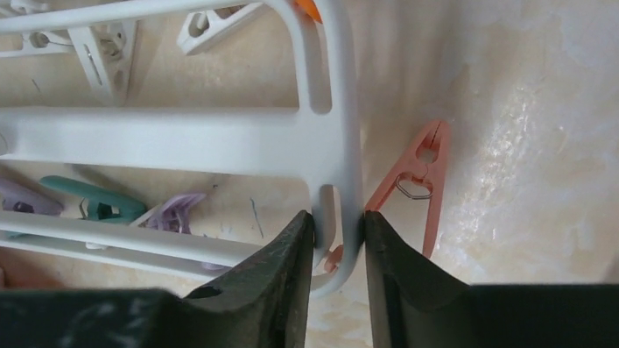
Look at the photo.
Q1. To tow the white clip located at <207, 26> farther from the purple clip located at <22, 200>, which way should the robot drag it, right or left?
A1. right

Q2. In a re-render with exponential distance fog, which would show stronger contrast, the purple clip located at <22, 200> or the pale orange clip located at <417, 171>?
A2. the pale orange clip

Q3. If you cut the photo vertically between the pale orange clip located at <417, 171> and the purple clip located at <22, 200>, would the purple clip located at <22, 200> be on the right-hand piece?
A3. no

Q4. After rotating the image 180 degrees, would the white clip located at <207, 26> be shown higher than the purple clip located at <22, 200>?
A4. no

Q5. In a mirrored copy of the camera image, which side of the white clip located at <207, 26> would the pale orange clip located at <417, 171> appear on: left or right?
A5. left

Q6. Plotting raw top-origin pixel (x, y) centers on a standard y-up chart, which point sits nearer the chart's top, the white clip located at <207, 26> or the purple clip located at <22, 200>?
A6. the purple clip

